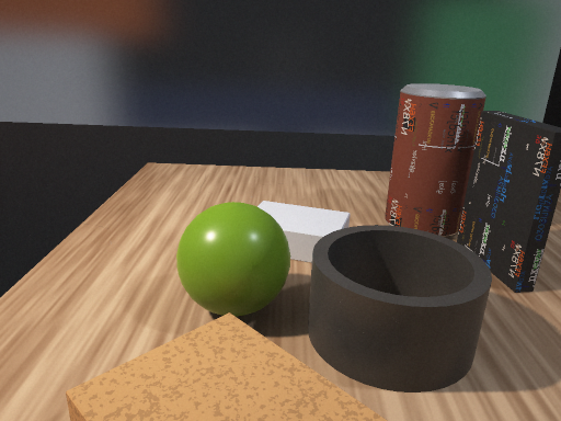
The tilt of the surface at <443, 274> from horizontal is 90 degrees.
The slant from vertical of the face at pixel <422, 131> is 0 degrees.
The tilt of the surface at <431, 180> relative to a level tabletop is 90 degrees.
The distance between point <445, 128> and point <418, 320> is 0.194 meters.
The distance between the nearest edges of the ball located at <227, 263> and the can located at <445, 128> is 0.143 meters.
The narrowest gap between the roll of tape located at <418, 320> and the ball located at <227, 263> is 0.014 meters.
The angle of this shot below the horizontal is 21 degrees.
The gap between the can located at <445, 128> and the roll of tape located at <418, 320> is 0.096 meters.
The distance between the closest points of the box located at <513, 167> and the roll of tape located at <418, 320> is 0.062 meters.
